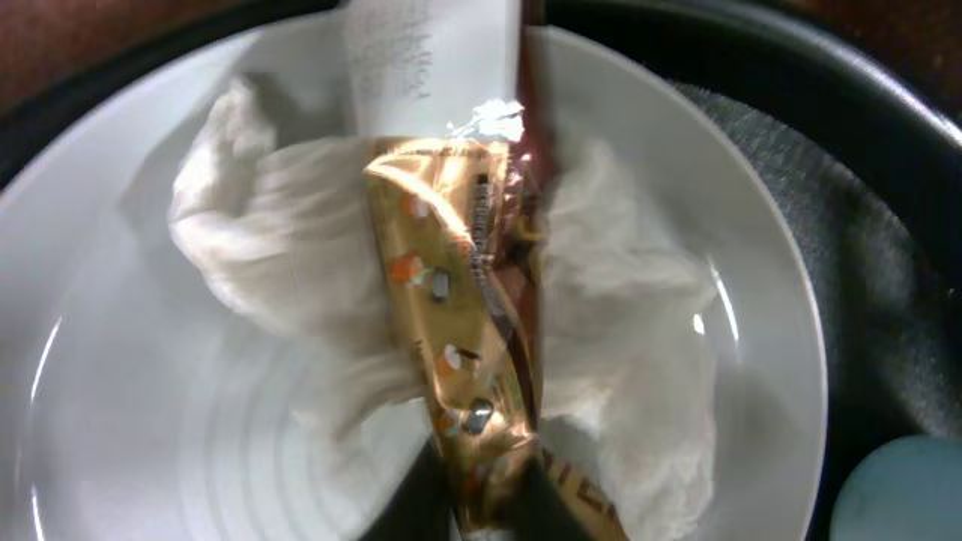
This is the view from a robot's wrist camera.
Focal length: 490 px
the gold-brown foil wrapper at (x=453, y=302) left/right from fingers = 0.4 cm left.
the plate at (x=137, y=438) sideways correction = 7.2 cm left.
Wrist image vertical direction from the gripper axis for the gold-brown foil wrapper at (x=453, y=302) = Up.
